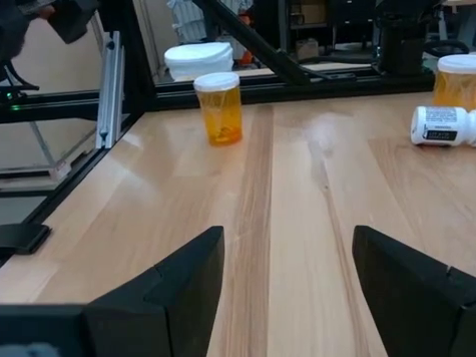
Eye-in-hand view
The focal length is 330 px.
planar gripper move to the white cap at <457, 64>: Right: 17.0 centimeters, up: 5.3 centimeters.
the white cap at <457, 64> approach depth from the jaw tips: 21.6 centimeters.
the white bottle offset from gripper (L/R): Right: 15.1 centimeters.
the white bottle vertical alignment error from the gripper axis, hand camera: Up: 0.3 centimeters.
